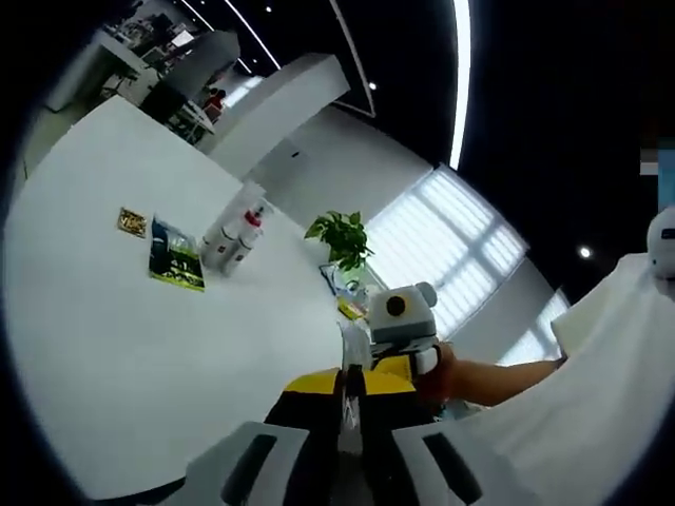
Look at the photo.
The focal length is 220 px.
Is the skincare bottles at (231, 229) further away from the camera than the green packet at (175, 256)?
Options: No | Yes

Yes

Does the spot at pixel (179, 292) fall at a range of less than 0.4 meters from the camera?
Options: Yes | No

Yes

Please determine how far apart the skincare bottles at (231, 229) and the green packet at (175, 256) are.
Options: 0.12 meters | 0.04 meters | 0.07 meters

0.12 meters

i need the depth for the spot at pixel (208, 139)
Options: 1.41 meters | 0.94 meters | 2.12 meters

2.12 meters

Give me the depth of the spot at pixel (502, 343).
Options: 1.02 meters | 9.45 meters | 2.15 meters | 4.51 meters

2.15 meters

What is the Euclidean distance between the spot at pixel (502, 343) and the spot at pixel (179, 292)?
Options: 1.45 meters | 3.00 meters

3.00 meters

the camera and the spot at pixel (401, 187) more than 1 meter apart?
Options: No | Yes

Yes

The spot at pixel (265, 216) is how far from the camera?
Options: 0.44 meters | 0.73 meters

0.44 meters

